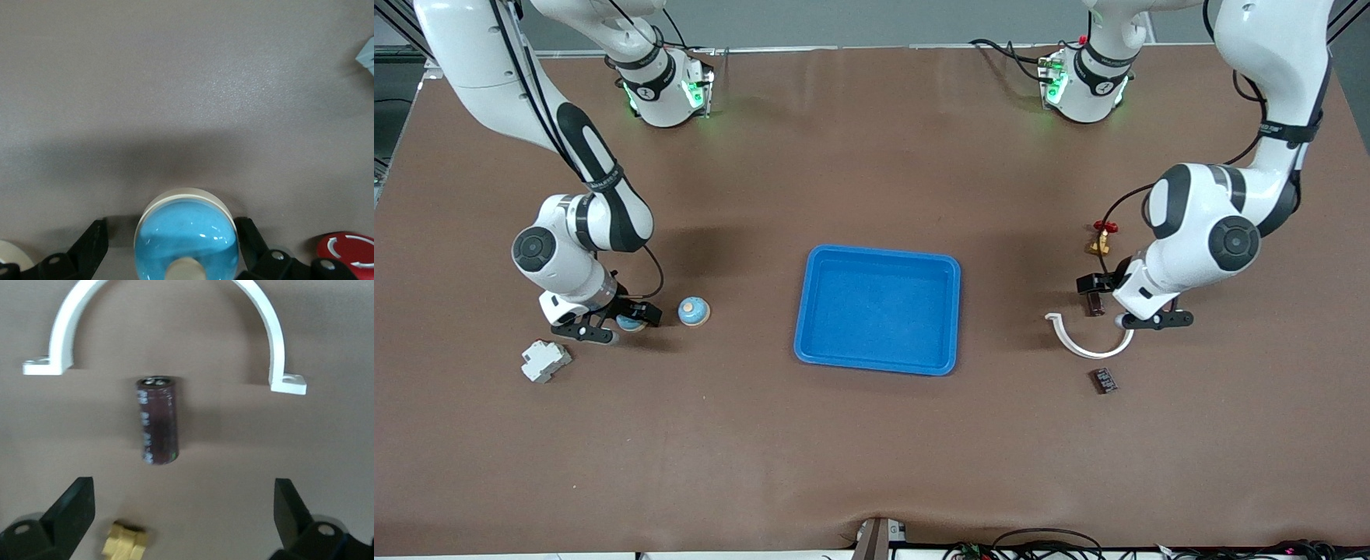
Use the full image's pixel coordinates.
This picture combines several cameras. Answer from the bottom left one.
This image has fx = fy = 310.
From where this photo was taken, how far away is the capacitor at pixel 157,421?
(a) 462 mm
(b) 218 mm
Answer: (b)
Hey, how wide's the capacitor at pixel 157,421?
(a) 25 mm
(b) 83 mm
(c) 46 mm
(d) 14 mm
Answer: (a)
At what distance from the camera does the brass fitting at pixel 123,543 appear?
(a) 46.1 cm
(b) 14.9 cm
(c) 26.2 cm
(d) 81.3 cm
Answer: (c)
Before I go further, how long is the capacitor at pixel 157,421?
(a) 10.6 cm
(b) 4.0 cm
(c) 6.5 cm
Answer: (c)
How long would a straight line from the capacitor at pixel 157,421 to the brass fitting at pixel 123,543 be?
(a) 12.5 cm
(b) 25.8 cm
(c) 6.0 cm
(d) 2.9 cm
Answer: (a)
